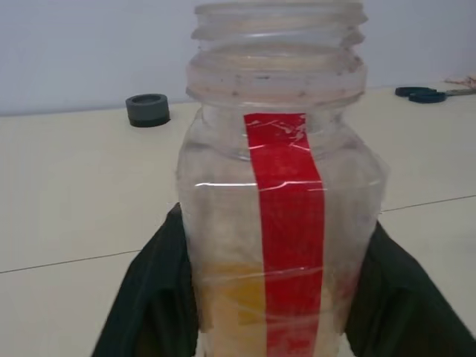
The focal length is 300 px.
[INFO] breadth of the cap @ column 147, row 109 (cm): 5.9
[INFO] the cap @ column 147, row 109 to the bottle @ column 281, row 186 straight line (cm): 40.6
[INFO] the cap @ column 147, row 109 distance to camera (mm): 424
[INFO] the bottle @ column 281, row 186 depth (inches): 2.3
